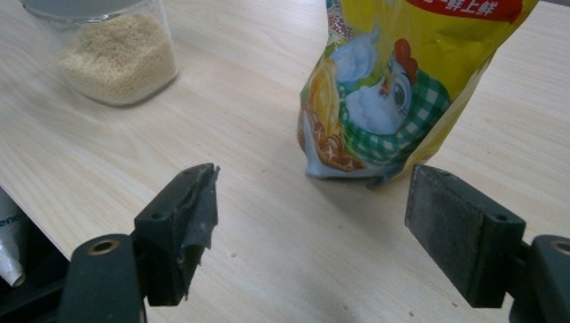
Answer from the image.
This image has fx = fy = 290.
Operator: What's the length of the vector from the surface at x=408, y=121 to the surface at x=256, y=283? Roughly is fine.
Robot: 0.10 m
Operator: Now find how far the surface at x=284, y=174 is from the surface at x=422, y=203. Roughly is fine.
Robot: 0.10 m
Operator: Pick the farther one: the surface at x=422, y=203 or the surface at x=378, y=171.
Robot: the surface at x=378, y=171
